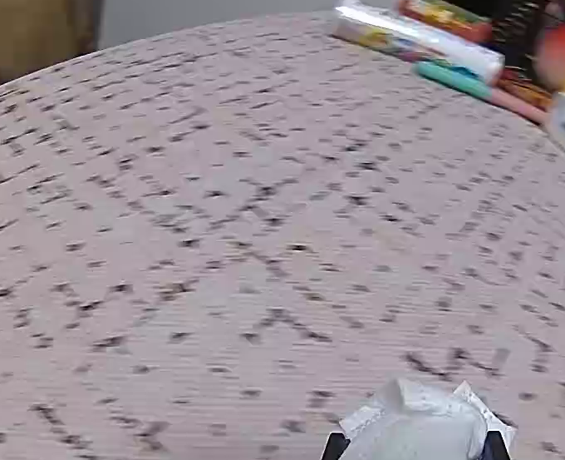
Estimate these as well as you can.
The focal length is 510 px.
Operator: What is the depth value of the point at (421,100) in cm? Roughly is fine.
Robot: Approx. 49 cm
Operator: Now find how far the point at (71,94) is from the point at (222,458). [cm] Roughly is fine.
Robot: Approx. 30 cm
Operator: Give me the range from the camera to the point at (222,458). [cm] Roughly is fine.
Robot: Approx. 18 cm
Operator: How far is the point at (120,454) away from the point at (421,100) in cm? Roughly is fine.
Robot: Approx. 43 cm
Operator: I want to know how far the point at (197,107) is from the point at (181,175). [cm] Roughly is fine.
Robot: Approx. 9 cm
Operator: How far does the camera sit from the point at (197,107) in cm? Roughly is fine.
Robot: Approx. 38 cm
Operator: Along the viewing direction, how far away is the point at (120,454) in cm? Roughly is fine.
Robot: Approx. 17 cm
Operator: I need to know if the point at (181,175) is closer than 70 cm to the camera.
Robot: Yes
